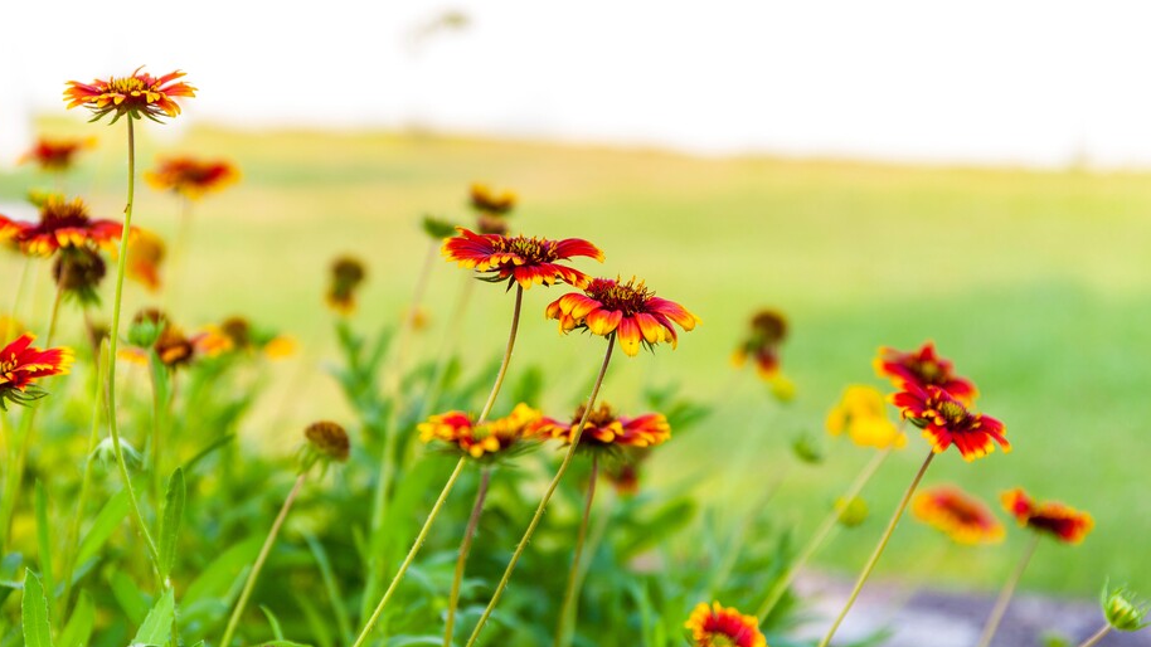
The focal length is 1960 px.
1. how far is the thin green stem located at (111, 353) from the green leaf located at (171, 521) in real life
84 mm.
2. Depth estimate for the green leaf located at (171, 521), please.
806 mm.
